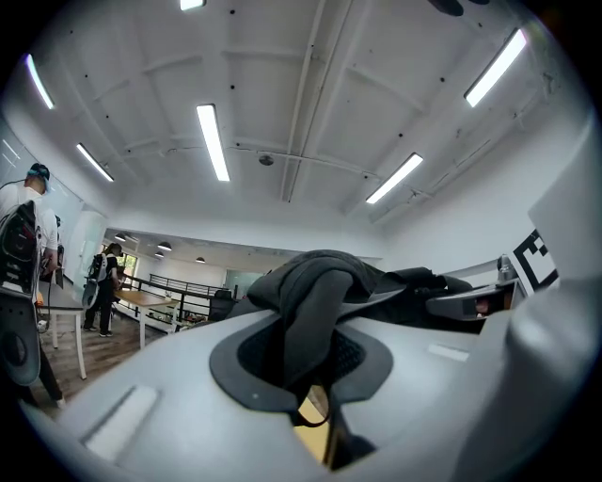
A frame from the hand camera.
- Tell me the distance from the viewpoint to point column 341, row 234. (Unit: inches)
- ~145 in
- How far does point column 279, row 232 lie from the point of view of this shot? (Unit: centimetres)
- ~333 cm
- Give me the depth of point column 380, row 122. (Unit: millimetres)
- ~1672 mm
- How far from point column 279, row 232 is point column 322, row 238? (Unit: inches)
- ~42 in
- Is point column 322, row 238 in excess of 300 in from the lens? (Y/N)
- N
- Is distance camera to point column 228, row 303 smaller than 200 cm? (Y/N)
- N
